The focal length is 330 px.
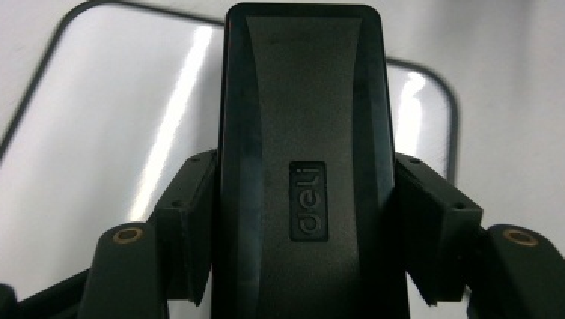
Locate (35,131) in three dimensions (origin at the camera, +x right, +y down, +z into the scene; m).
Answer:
(-0.092, -0.010, 0.118)

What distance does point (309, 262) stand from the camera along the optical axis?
0.07 metres

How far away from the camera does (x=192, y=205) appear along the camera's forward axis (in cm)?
6.5

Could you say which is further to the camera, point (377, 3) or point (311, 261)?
point (377, 3)

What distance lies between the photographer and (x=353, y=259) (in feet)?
0.25

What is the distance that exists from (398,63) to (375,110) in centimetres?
5.8

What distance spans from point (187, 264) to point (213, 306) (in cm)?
1.5

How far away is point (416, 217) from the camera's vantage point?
73mm

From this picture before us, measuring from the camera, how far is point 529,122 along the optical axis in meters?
0.13

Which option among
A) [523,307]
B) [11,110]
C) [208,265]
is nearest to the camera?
[523,307]

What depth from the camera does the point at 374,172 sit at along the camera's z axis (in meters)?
0.08

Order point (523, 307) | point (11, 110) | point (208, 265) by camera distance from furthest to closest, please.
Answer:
point (11, 110), point (208, 265), point (523, 307)

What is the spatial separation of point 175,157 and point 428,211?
0.279 feet

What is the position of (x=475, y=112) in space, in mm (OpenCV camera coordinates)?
(76, -19, 130)

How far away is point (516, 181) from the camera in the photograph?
12.3 cm

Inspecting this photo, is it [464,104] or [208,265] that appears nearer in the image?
[208,265]

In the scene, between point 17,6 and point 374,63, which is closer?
point 374,63

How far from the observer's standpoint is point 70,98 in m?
0.12

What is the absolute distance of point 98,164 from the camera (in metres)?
0.12

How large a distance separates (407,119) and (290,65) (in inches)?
2.33

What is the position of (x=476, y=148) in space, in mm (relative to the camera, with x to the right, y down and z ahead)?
(74, -4, 126)

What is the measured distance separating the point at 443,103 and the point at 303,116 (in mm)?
72

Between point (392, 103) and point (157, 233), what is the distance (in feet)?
0.32
